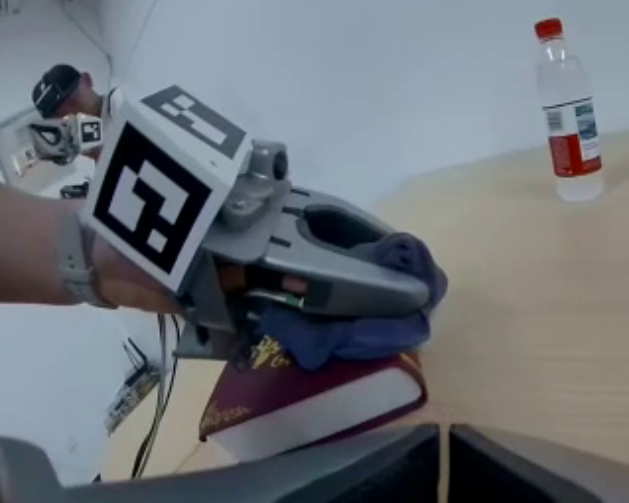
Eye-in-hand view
From the cloth at x=334, y=336, how far is the book at x=312, y=403 in inches?
1.6 inches
Estimate the distance between the camera and the surface at x=245, y=257. Answer in inches.
5.8 inches
I need to know which is nearer the camera, the surface at x=407, y=361 or the surface at x=507, y=320.
the surface at x=407, y=361
Can you tell me which is farther away, the book at x=312, y=403 or the surface at x=503, y=14?
the surface at x=503, y=14
Could you estimate how far the cloth at x=334, y=336 is from the camera in inches?
7.0 inches
Say how far the surface at x=507, y=320 is from the surface at x=209, y=462. Answer in inches.
11.1 inches
Say the depth of the surface at x=373, y=168. Answer in inches.
43.5 inches
Estimate the camera's range to the surface at x=209, y=462. Answer in inches.
9.5 inches
